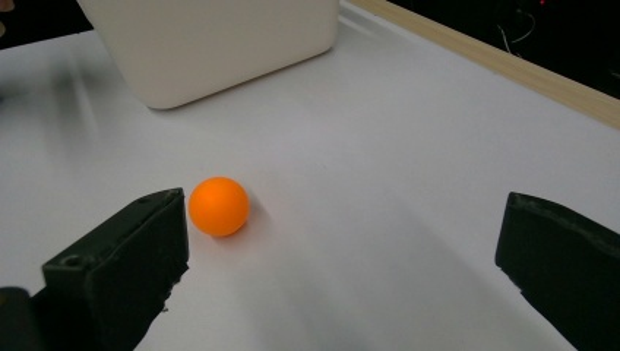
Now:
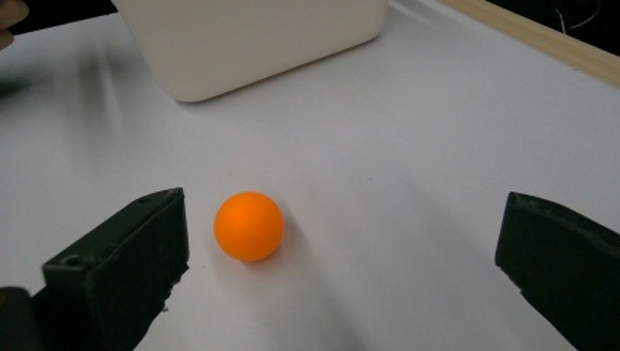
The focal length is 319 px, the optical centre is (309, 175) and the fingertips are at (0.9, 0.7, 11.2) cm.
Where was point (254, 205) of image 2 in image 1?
[223, 190]
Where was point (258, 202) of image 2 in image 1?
[225, 185]
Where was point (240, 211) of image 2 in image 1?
[211, 194]
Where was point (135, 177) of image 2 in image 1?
[114, 175]
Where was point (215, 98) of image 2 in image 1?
[186, 105]
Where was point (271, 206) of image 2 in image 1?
[238, 191]
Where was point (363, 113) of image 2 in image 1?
[319, 114]
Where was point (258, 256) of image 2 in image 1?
[226, 232]
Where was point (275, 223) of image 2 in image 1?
[242, 203]
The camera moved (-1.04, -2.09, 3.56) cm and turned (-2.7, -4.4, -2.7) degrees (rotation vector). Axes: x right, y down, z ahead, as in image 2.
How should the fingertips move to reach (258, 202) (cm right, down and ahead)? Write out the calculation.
Match in image 1: (225, 185)
Lens distortion: small
Without the rotation = (225, 185) rotated by (2.7, 4.4, 2.7) degrees = (251, 167)
Shift in y = 167 - 202 = -35 px
Pixels from centre = 167 - 175 = -8 px
Depth = (focal length * move down - pixels from centre * move ahead) / shift = (319 * (-2.09) - (-8) * 3.56) / (-35) = (-666.71 - (-28.48)) / (-35) = -638.23 / (-35) = 18.2 cm
Right of the camera = (x - centre x) * depth / focal length = (258 - 309) * 18.2 / 319 = -2.9 cm
Down from the camera = (y - centre y) * depth / focal length = (202 - 175) * 18.2 / 319 = 1.5 cm
Offset = (right, down, depth) - fingertips = (-2.9, 1.5, 18.2) - (0.9, 0.7, 11.2) = (-3.8, 0.8, 7.0) cm
Between the fingers? no
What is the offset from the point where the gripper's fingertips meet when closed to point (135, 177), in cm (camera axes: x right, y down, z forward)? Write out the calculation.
Match in image 1: (114, 175)
Lens distortion: small
Without the rotation = (114, 175) rotated by (2.7, 4.4, 2.7) degrees = (146, 152)
Shift in y = 152 - 177 = -25 px
Pixels from centre = 152 - 175 = -23 px
Depth = (focal length * move down - pixels from centre * move ahead) / shift = (319 * (-2.09) - (-23) * 3.56) / (-25) = (-666.71 - (-81.88)) / (-25) = -584.83 / (-25) = 23.4 cm
Right of the camera = (x - centre x) * depth / focal length = (135 - 309) * 23.4 / 319 = -12.8 cm
Down from the camera = (y - centre y) * depth / focal length = (177 - 175) * 23.4 / 319 = 0.1 cm
Offset = (right, down, depth) - fingertips = (-12.8, 0.1, 23.4) - (0.9, 0.7, 11.2) = (-13.7, -0.6, 12.2) cm
Between the fingers? no
